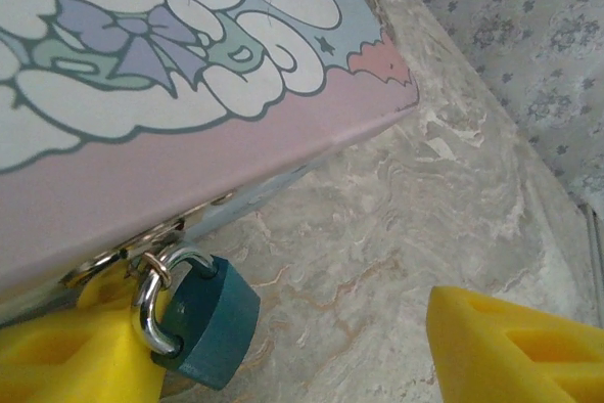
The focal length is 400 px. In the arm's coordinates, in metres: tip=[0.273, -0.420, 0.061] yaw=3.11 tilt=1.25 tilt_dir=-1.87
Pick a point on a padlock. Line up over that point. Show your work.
Padlock: at (213, 326)
Spot straight below the gripper: (211, 349)
Offset right in the picture ≈ -0.020 m
Offset up in the picture ≈ -0.008 m (measured in the arm's xy plane; from this camera angle, the point appears above the landing spot)
Picture right, in the arm's axes = (cos(yaw), sin(yaw)) = (cos(3.11), sin(3.11)) = (-1.000, 0.032)
Picture up, in the arm's axes = (-sin(yaw), cos(yaw)) = (-0.032, -1.000)
Move = offset right × picture right + offset up × picture up = -0.020 × (-1.000, 0.032) + (-0.008) × (-0.032, -1.000) = (0.020, 0.007) m
New position = tip + move = (0.273, -0.420) + (0.020, 0.007) = (0.293, -0.413) m
Distance to move = √(0.020² + 0.007²) = 0.021 m
Lined up before moving (within 0.02 m)? 0.021 ≥ 0.02, so no
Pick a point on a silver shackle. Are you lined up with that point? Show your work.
Silver shackle: at (148, 305)
Spot straight below the gripper: (211, 349)
Offset right in the picture ≈ -0.035 m
Offset up in the picture ≈ -0.007 m (measured in the arm's xy plane; from this camera angle, the point appears above the landing spot)
Picture right, in the arm's axes = (cos(yaw), sin(yaw)) = (cos(3.11), sin(3.11)) = (-1.000, 0.032)
Picture up, in the arm's axes = (-sin(yaw), cos(yaw)) = (-0.032, -1.000)
Move = offset right × picture right + offset up × picture up = -0.035 × (-1.000, 0.032) + (-0.007) × (-0.032, -1.000) = (0.035, 0.006) m
New position = tip + move = (0.273, -0.420) + (0.035, 0.006) = (0.308, -0.414) m
Distance to move = √(0.035² + 0.006²) = 0.036 m
Lined up (within 0.02 m)? 0.036 ≥ 0.02, so no
